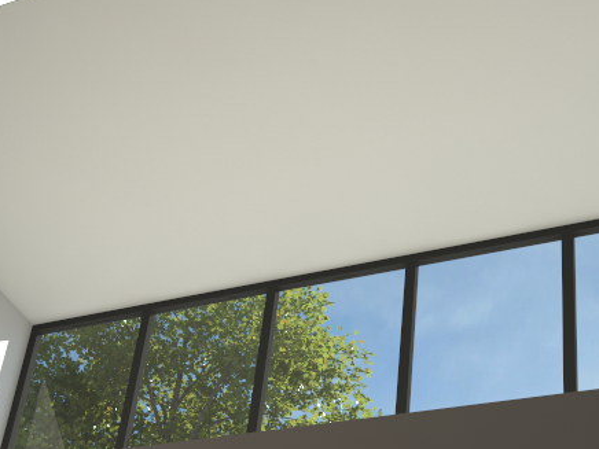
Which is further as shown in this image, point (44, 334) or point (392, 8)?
point (44, 334)

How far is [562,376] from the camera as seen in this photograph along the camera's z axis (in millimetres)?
6076

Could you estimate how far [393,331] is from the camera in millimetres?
6683

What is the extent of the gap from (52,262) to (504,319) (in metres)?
2.78

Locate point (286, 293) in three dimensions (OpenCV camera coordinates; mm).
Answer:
(-79, 415, 7195)

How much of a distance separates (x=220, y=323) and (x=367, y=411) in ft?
4.17

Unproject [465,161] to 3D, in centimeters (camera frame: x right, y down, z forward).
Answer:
(85, -31, 639)

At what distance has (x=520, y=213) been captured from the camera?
665 cm

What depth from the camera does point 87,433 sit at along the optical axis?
7.07 meters

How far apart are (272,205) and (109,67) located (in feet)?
4.06

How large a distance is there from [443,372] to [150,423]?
1.78m

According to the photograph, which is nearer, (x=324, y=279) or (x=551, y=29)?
(x=551, y=29)

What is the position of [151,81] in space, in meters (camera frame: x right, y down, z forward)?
(-0.75, -0.71, 6.16)

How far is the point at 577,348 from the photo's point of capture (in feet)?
20.2

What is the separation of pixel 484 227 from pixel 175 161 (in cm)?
174

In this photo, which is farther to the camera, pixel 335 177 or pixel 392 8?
pixel 335 177

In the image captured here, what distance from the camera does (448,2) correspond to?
18.6 ft

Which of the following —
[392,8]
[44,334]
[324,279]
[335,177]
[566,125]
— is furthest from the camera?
[44,334]

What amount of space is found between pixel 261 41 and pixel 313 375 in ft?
6.20

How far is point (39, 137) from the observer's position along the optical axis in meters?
6.53

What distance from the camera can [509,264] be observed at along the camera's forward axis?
263 inches

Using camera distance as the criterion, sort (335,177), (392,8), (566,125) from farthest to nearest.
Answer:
(335,177) > (566,125) > (392,8)

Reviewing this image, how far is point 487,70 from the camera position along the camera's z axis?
234 inches
